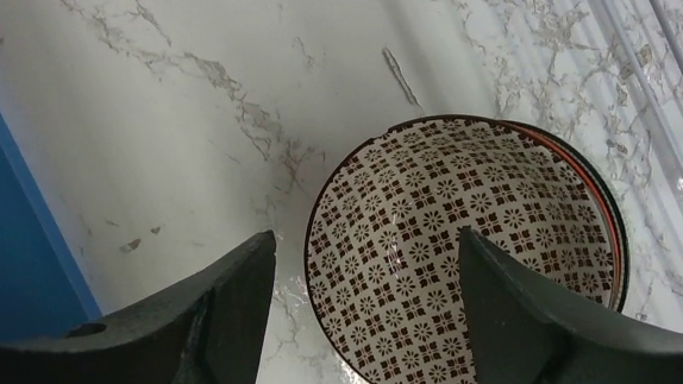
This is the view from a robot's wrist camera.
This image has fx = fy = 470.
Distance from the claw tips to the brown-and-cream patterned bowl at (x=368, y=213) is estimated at 5.8 cm.
